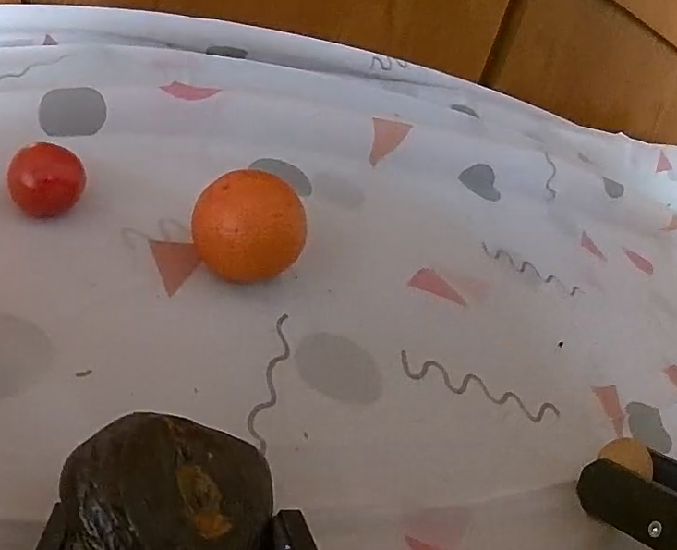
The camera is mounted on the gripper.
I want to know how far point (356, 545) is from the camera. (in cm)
12.8
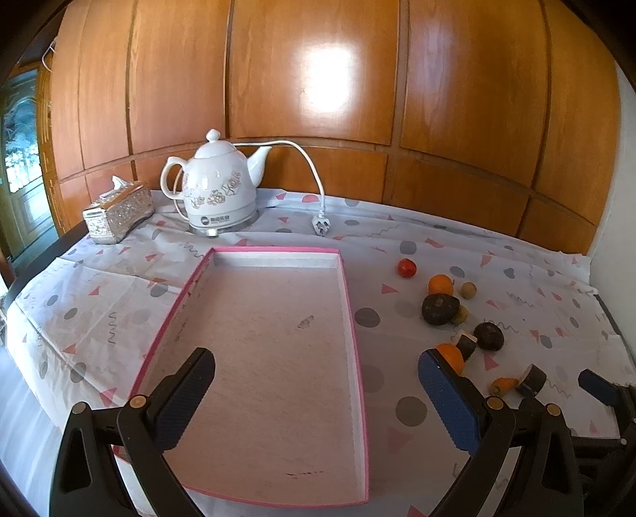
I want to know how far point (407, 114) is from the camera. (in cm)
39.8
